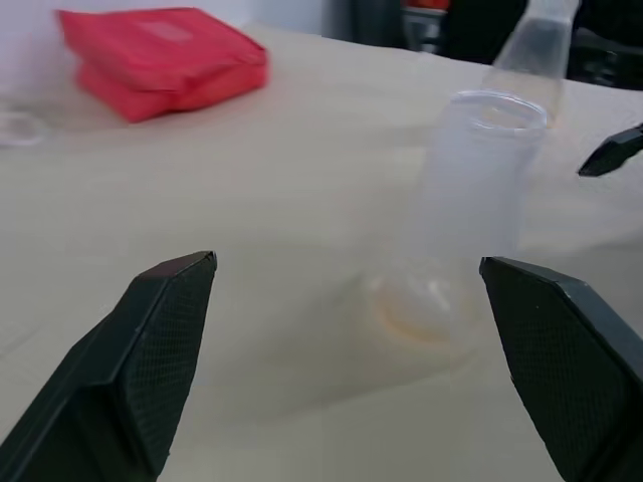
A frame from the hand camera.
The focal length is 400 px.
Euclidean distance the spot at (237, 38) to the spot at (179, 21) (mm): 94
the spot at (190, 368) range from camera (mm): 81
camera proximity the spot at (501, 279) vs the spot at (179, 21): spot at (501, 279)
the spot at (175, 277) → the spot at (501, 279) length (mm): 73
